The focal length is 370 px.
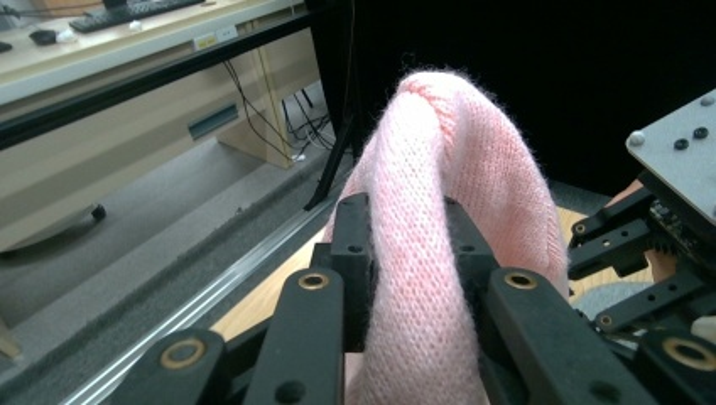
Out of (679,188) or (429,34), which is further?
(429,34)

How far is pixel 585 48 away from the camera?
1.043 m

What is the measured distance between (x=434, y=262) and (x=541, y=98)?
1.317m

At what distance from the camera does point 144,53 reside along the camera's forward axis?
1079 millimetres

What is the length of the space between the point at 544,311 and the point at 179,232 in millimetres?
1590

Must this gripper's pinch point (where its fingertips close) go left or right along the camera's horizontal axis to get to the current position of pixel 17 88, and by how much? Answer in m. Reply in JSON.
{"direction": "left", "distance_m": 0.838}

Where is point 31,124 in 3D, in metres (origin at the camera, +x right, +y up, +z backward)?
(-0.620, 0.149, -0.689)

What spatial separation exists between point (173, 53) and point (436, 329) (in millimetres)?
1343

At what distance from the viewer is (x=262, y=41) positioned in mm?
1050

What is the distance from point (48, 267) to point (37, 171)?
1.880 ft

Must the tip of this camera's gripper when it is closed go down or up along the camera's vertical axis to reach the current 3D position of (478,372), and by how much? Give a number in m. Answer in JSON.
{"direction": "down", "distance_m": 0.026}

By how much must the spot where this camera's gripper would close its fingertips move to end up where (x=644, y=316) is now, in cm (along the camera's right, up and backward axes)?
(12.9, -4.8, -6.3)

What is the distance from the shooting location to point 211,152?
76.00 inches

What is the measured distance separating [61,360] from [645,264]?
1.423 metres

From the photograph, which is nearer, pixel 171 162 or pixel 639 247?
pixel 639 247

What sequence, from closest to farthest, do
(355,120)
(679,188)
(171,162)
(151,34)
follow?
(679,188)
(151,34)
(355,120)
(171,162)

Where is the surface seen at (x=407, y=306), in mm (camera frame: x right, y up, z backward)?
(10, -21, -74)

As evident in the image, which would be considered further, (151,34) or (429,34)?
(429,34)

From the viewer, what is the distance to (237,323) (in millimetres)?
437

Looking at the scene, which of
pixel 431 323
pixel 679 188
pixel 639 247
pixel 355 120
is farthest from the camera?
pixel 355 120

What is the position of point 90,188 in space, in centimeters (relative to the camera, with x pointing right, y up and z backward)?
(-82.7, 4.5, -112.0)

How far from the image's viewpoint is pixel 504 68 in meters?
1.212

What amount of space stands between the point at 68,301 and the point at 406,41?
1.496 m

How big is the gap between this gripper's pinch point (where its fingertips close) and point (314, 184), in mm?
1542

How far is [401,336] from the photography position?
7.3 cm

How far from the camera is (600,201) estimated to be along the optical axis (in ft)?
4.196

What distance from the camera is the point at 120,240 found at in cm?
145.0
